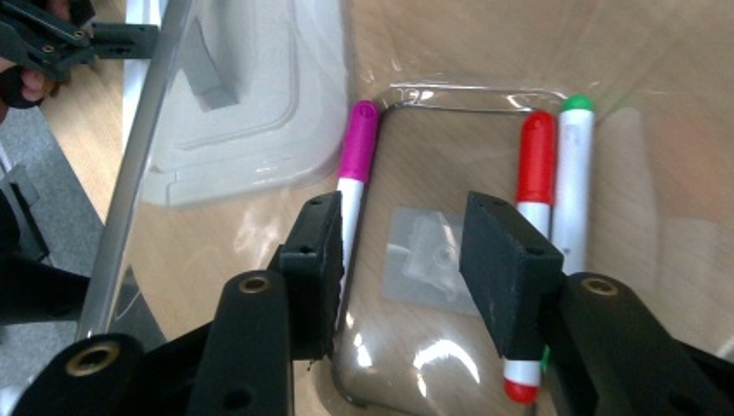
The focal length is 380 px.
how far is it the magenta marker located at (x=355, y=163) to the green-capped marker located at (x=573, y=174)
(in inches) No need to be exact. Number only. 4
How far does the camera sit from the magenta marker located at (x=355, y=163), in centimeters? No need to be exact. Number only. 21
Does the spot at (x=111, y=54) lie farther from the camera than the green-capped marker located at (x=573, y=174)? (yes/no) Yes.
